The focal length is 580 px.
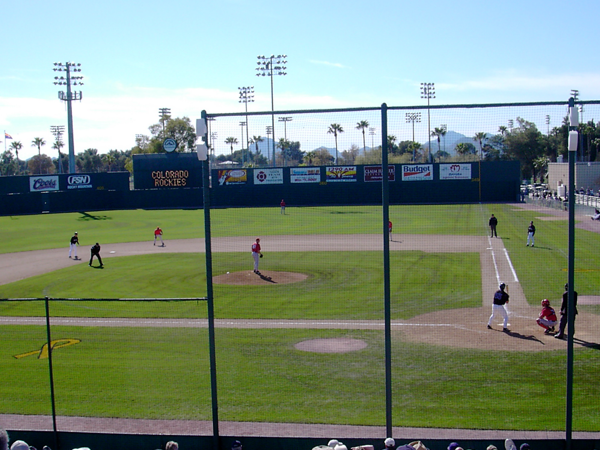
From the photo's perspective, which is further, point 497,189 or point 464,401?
point 497,189

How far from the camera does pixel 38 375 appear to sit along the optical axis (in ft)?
44.3

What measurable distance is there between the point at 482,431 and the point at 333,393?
3.28 meters

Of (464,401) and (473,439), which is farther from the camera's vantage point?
(464,401)

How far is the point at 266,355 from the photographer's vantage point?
14761 mm

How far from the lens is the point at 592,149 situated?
57.1 meters

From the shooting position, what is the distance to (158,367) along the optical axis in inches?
547

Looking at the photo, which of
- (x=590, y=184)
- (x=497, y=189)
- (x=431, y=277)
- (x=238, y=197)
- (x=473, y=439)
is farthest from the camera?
(x=590, y=184)

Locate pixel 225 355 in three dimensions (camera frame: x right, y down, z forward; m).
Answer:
(-1.91, 3.35, 14.92)

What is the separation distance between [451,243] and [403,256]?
18.4 feet

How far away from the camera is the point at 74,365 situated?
14.1m

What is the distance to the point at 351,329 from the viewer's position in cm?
1727

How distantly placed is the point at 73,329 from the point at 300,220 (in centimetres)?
823

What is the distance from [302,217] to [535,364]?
757cm

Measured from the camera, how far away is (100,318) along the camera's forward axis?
751 inches

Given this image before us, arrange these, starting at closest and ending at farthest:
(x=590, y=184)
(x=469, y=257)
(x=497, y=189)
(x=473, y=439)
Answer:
(x=473, y=439) < (x=497, y=189) < (x=469, y=257) < (x=590, y=184)

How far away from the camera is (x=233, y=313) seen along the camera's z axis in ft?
64.8

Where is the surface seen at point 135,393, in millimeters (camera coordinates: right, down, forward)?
(-3441, 3536, 12225)

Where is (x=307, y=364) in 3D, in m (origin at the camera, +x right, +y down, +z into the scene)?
(0.19, 3.36, 14.01)

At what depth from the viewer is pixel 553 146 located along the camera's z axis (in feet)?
35.7

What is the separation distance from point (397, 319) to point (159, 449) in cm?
1058

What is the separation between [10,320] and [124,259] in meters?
13.9

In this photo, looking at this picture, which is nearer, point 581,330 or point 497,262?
point 581,330
